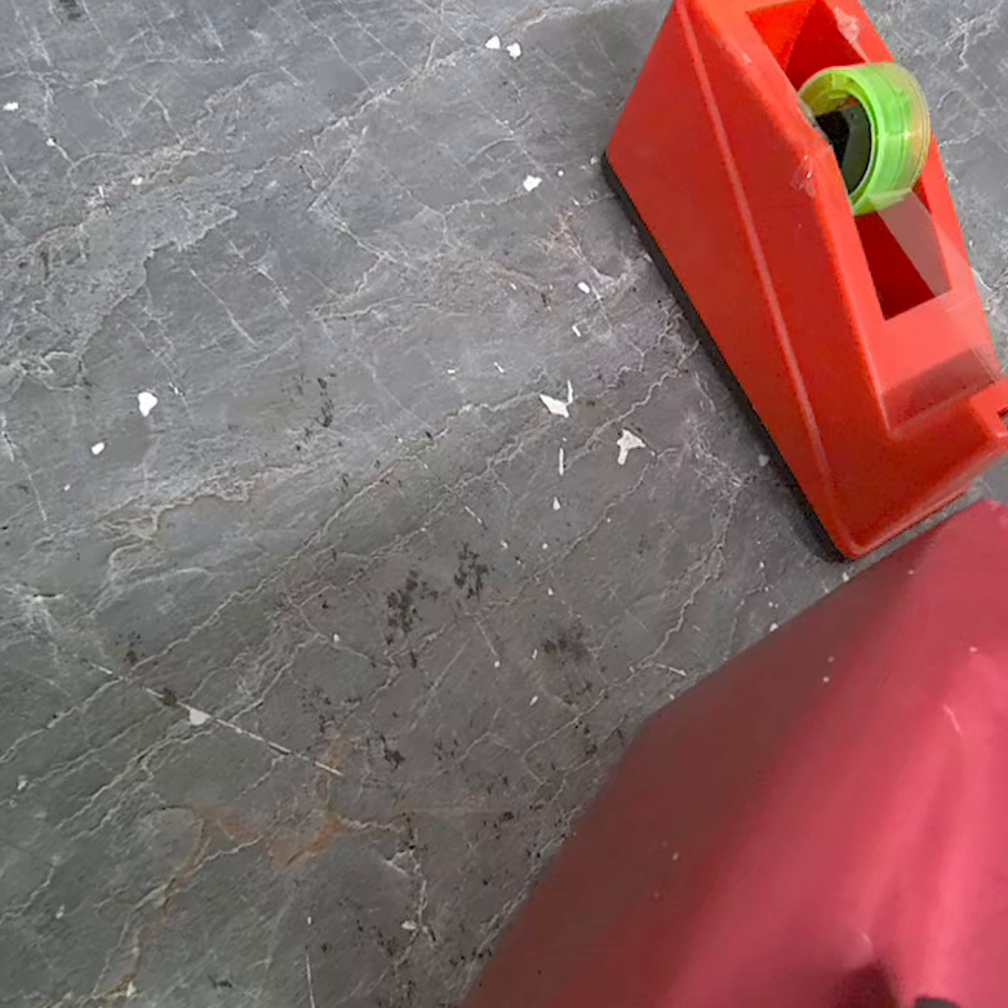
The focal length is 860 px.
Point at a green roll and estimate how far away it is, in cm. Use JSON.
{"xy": [871, 133], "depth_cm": 23.2}
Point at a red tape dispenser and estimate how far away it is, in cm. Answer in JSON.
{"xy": [787, 282], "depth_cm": 24.6}
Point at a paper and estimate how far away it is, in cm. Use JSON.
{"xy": [936, 804], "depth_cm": 10.3}
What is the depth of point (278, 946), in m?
0.195
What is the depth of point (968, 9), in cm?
38.5
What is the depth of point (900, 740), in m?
0.107
